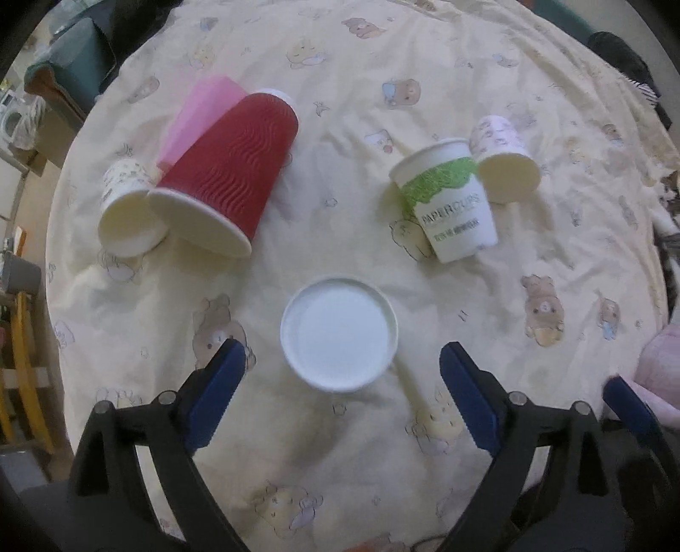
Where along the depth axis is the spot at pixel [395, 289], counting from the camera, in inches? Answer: 7.9 in.
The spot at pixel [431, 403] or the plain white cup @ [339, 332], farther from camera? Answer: The spot at pixel [431, 403].
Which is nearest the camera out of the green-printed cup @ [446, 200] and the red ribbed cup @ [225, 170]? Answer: The red ribbed cup.
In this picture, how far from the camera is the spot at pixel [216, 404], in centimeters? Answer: 8.0 cm.
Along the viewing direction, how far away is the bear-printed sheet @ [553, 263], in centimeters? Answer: 21.0 cm.
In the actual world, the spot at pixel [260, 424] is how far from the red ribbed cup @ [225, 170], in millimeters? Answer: 175 mm.
